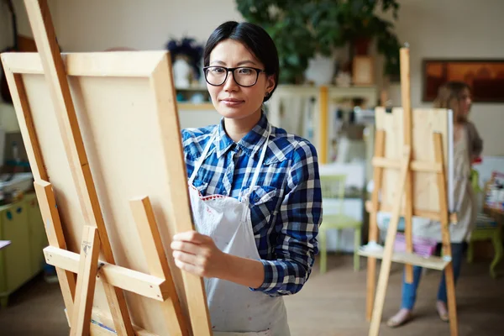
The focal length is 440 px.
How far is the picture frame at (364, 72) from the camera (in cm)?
406.6
